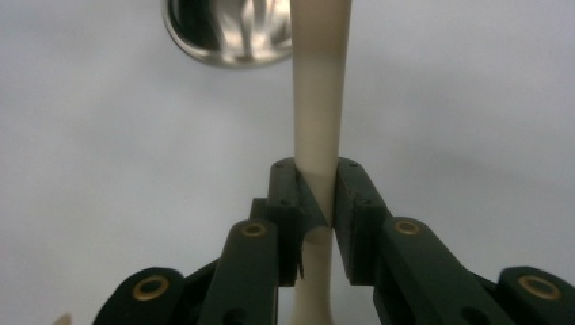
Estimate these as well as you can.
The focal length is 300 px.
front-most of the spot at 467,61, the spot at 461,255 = The spot at 461,255
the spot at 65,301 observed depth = 18.5 centimetres
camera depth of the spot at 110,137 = 21.1 centimetres
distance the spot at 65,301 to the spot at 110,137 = 11.0 centimetres
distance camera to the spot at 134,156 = 20.3 centimetres
